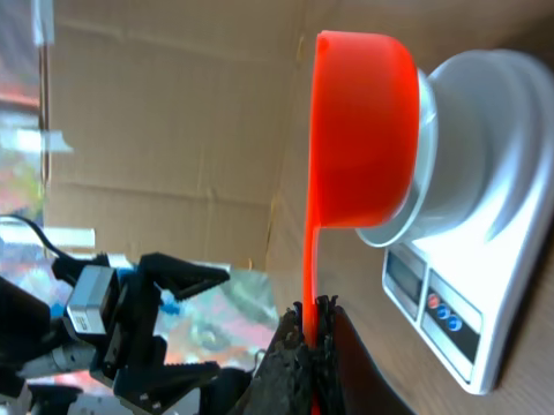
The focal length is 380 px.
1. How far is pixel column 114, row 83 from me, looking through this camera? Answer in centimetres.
94.1 centimetres.
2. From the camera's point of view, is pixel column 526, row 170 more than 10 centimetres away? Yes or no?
Yes.
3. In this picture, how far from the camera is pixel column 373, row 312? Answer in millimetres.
419 millimetres.
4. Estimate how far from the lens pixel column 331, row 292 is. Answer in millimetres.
558 millimetres.
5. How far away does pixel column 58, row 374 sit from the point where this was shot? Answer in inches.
14.4 inches.
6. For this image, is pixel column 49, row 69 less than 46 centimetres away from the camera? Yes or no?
No.
